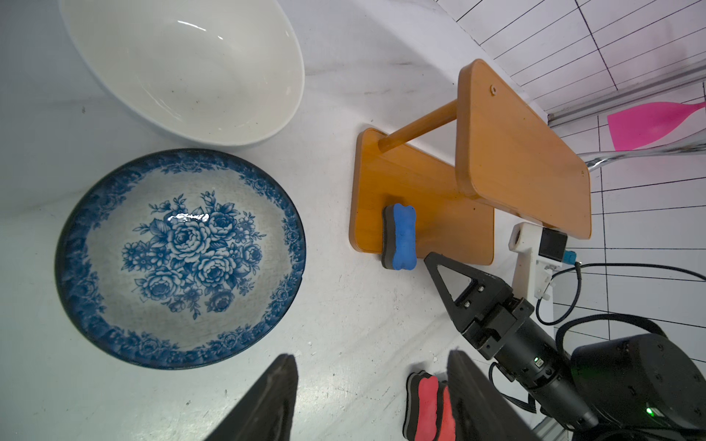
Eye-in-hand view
Based on this photo, what's the distance between the surface at x=364, y=262 and the blue-patterned bowl located at x=179, y=260? (in centimeters) Digits only. 17.3
How far back from the lens is the blue-patterned bowl located at x=179, y=260? (in centimeters) Digits only. 17.5
Is the white bowl located at x=184, y=69 in front of the surface at x=387, y=364, as seen from the camera? yes
